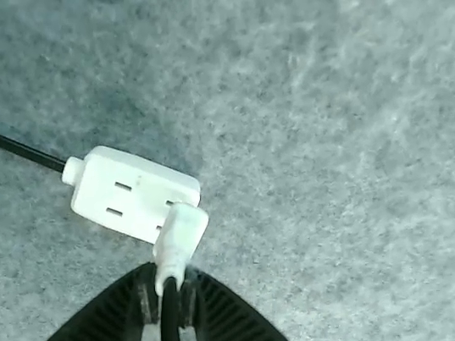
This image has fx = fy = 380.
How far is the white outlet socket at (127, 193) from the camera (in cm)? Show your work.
Actual size ≈ 3.3 cm
Edges: (114, 230), (141, 157)
Apparent size = √((141 − 114)² + (230 − 157)²) = 78 px
Distance = focal length × actual size ÷ apparent size = 380 × 3.3 ÷ 78 = 16.1 cm
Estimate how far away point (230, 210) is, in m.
0.176
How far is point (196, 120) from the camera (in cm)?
16.0
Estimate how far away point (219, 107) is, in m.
0.158
